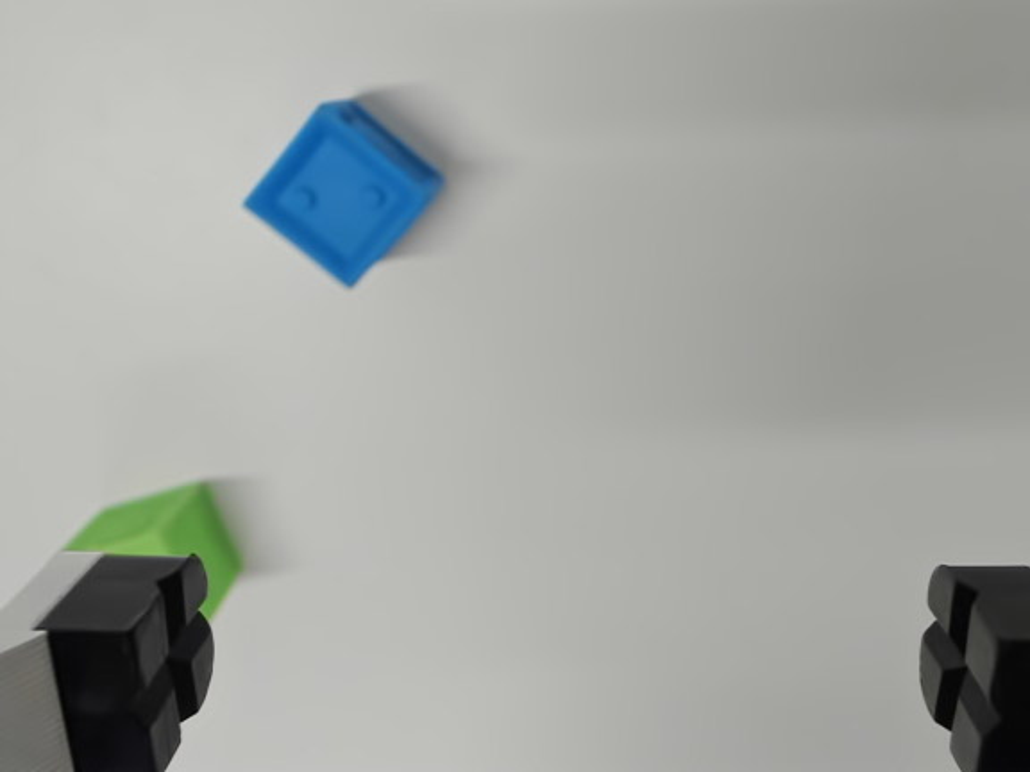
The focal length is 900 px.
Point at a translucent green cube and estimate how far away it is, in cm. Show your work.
Position in the image: (172, 522)
Endpoints: (114, 505), (241, 567)
Size in the image = sqrt((241 - 114)^2 + (567 - 505)^2) = 141 px
Physical size: about 6.8 cm
Depth = focal length * physical size / size in the image = 900 * 6.8 / 141 = 43.4 cm
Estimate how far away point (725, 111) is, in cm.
40.8
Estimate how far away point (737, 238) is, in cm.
42.5
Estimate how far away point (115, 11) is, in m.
0.394
